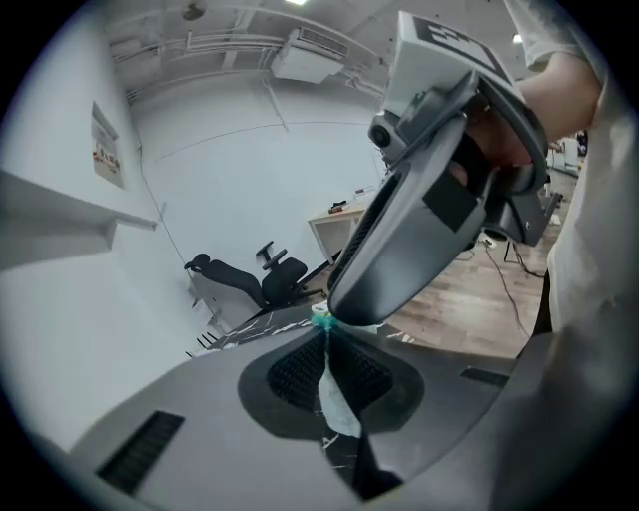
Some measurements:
From where this photo was taken, how far away is pixel (268, 131)?
1525 mm
Where along the depth axis is pixel (194, 187), counting from the camera?
1156 mm
Work out how far pixel (337, 188) is from the camera's viewpoint.
2247 mm
